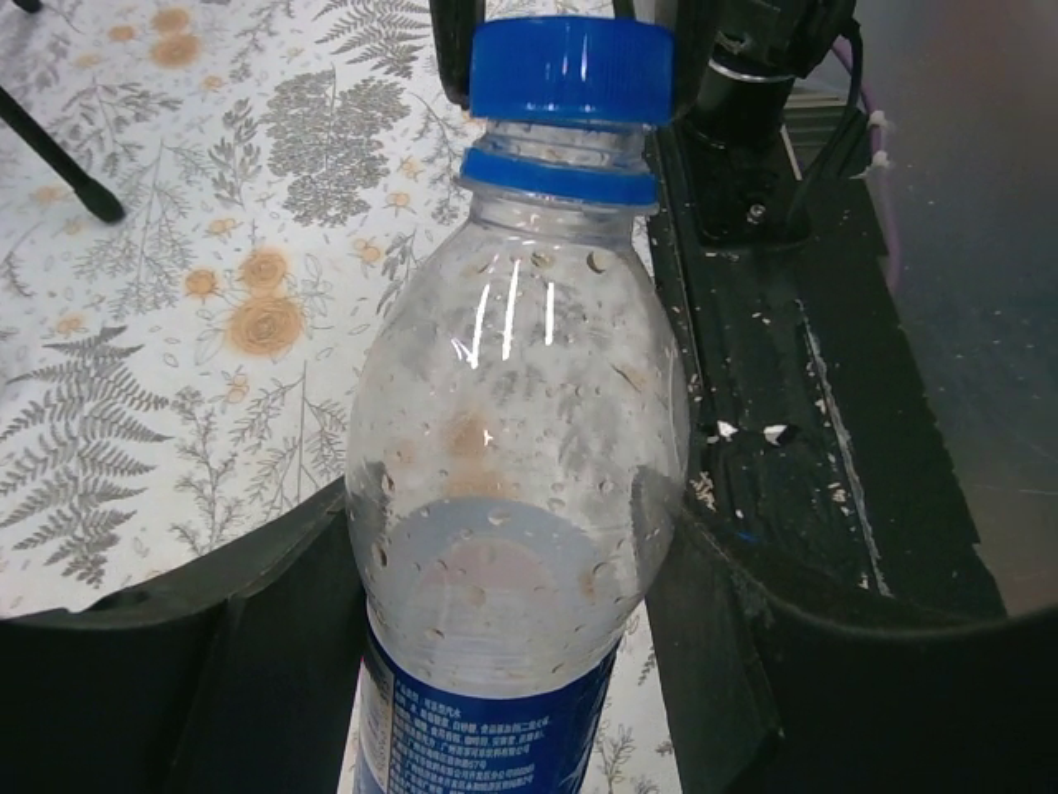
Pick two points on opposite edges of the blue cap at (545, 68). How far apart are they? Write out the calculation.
Physical size ~ 2.7 cm
Edge pixels: (472, 67), (672, 72)
Size in pixels = sqrt((672 - 472)**2 + (72 - 67)**2) = 200 px
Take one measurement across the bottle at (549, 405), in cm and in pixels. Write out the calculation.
Physical size ~ 5.4 cm
Edge pixels: (354, 405), (686, 405)
Size in pixels = 686 - 354 = 332 px
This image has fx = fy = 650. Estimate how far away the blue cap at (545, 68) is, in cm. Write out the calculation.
Depth = focal length * physical size / size in pixels = 650 * 2.7 / 200 = 8.8 cm
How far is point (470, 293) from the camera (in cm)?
9.2
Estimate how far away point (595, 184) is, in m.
0.088
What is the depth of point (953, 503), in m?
0.329
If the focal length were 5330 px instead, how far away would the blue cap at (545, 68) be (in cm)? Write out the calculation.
Depth = focal length * physical size / size in pixels = 5330 * 2.7 / 200 = 72.0 cm
